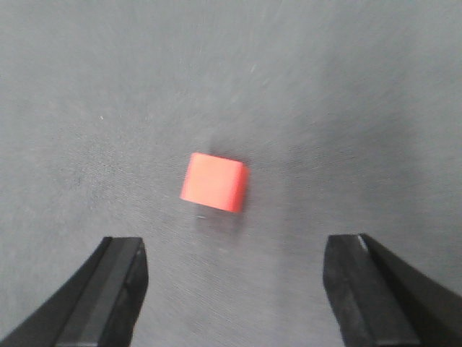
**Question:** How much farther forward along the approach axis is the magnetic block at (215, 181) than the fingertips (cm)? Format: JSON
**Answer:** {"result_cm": 12.9}

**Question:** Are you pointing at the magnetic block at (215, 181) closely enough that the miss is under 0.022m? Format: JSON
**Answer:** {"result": false}

